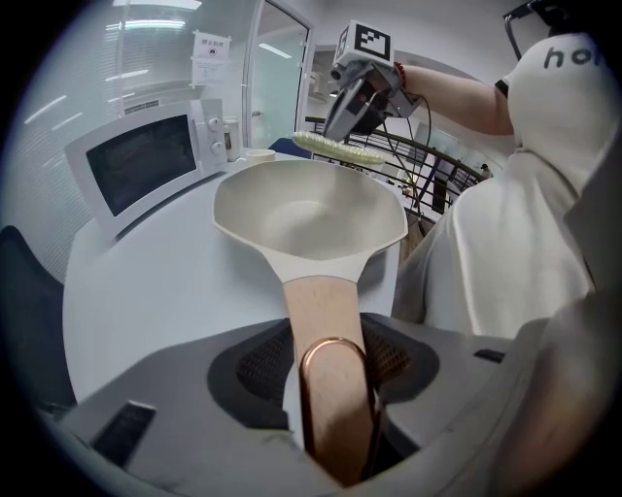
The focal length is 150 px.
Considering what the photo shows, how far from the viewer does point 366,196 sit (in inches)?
11.45

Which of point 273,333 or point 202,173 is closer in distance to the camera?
point 273,333

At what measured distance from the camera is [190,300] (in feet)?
0.508

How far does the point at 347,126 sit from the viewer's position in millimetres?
171

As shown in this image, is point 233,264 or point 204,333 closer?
point 204,333

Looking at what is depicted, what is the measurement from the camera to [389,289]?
20.6 cm

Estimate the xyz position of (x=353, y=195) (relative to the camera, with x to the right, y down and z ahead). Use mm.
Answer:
(76, -109, 312)

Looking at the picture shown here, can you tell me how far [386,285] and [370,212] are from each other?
0.148m

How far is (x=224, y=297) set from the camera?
170 mm

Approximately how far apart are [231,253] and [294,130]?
2266 mm

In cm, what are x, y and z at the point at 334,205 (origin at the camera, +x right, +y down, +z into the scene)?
(3.6, -9.1, 33.2)

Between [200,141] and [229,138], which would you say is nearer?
[200,141]

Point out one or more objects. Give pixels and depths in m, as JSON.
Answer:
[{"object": "scrubber", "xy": [340, 148], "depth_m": 0.162}]

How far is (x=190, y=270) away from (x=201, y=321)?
0.089 meters

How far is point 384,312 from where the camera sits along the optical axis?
18.1cm

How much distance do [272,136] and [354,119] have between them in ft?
6.456

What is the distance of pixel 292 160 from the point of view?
30.2 cm

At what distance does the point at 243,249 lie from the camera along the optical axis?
0.228m
